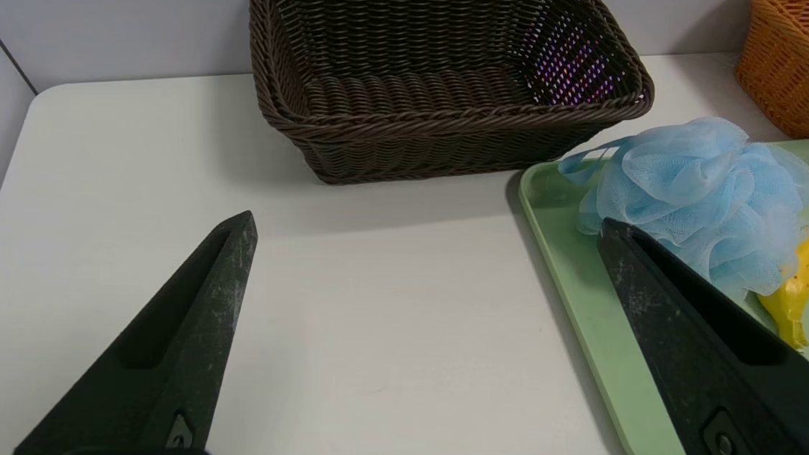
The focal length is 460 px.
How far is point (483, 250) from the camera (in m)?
0.374
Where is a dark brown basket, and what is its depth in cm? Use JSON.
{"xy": [427, 80], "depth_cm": 47.0}
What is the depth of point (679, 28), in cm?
52.3
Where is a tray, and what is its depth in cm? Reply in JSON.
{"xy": [551, 198], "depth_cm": 40.4}
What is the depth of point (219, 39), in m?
0.442
